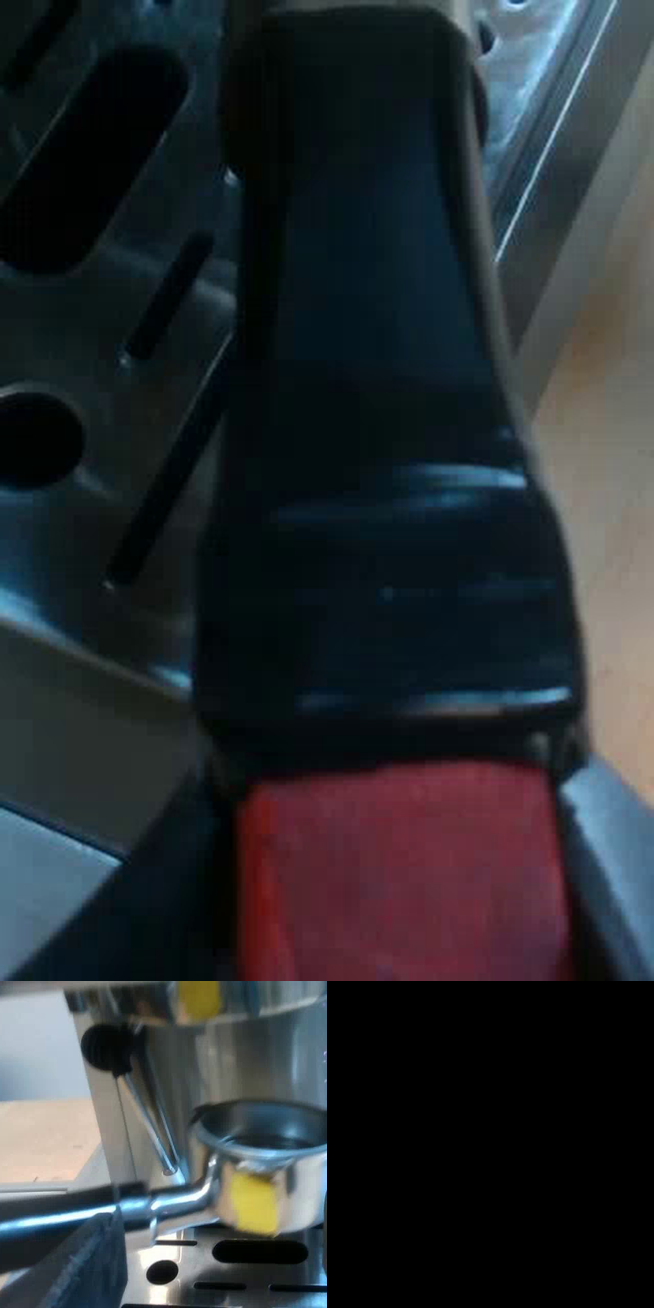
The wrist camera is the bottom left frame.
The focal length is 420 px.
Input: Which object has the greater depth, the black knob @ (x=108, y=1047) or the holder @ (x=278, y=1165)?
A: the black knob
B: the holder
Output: A: the black knob
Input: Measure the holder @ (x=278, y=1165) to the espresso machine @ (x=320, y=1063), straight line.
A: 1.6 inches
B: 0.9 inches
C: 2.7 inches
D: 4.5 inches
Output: D: 4.5 inches
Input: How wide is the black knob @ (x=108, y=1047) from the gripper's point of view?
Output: 1.1 inches.
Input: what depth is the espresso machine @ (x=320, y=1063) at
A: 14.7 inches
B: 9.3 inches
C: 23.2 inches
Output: B: 9.3 inches
